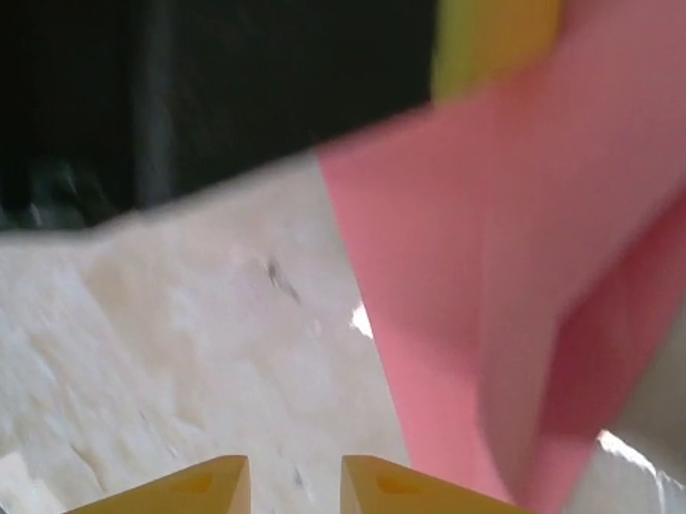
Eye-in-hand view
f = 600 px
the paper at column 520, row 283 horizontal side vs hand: right
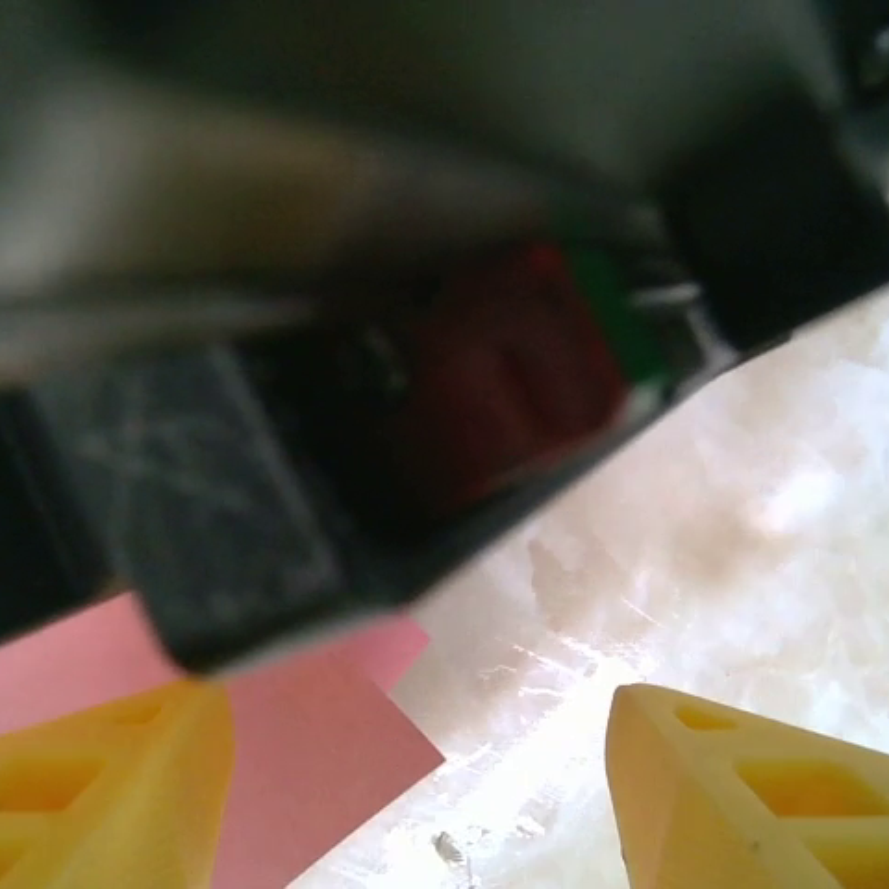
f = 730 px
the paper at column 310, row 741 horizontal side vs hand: left
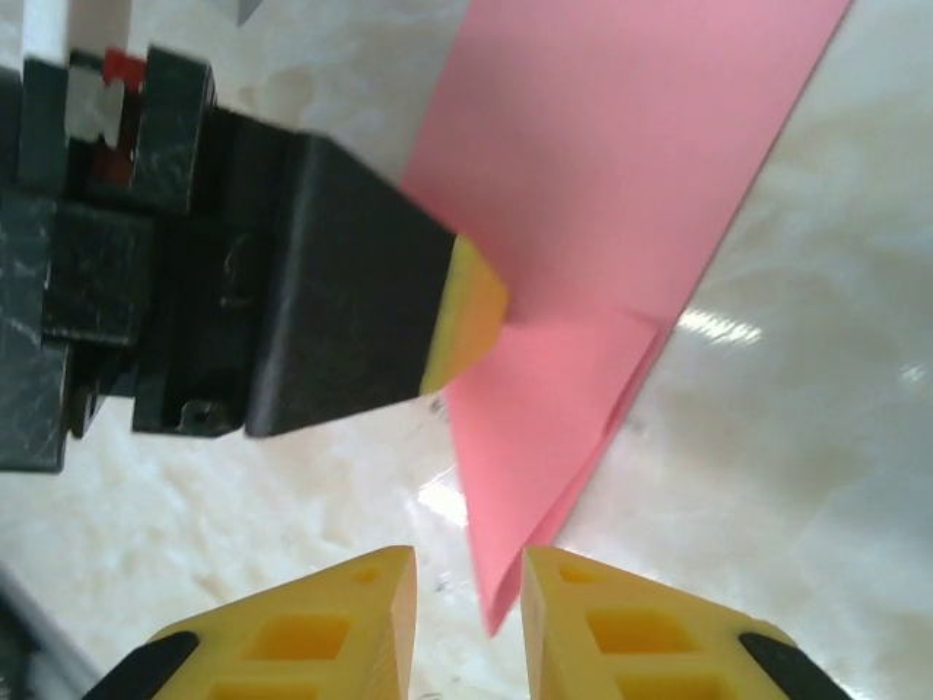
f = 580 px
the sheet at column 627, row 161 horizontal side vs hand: right
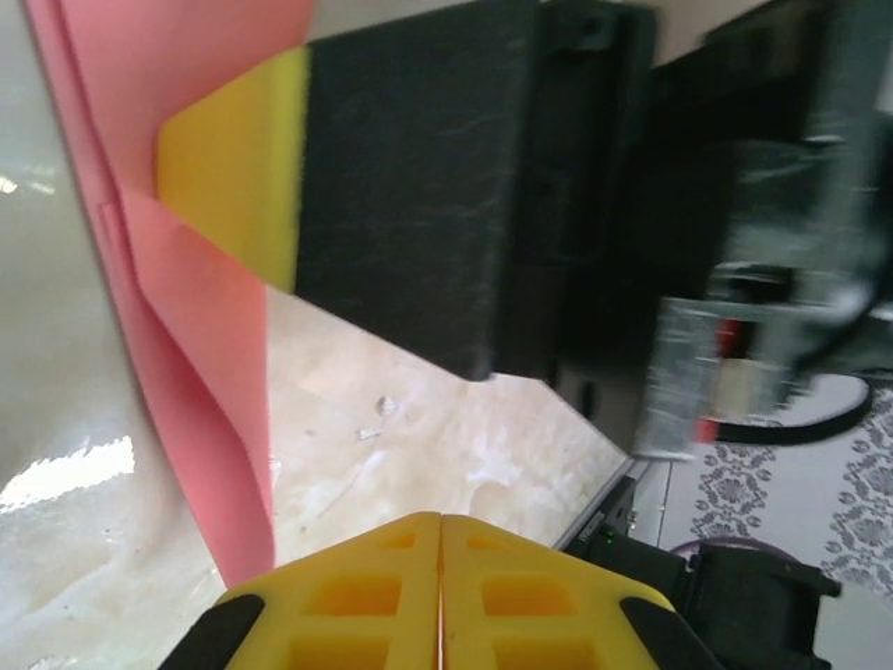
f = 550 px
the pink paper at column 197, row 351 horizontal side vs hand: left
